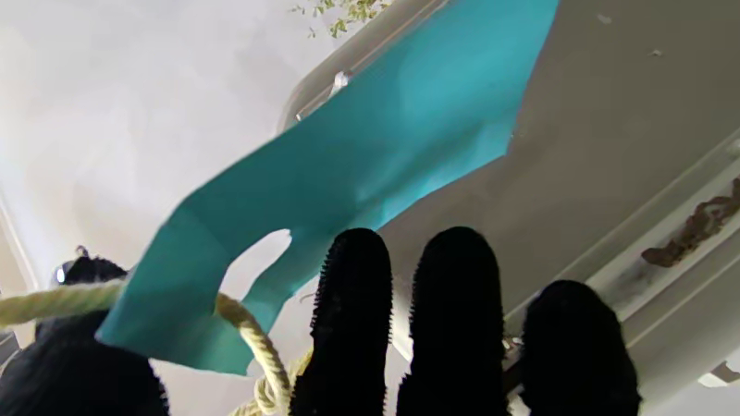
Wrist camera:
- the spot at pixel (643, 176) depth (from camera): 0.17 meters.
- range to the spot at pixel (511, 280): 0.17 meters.
- d(the spot at pixel (643, 176), the spot at pixel (169, 144)): 0.43 meters.
- camera-to-spot at pixel (279, 11) distance: 0.52 meters.
- measured depth of the spot at pixel (647, 284): 0.15 meters.
- lens-to-spot at pixel (164, 159) distance: 0.48 meters.
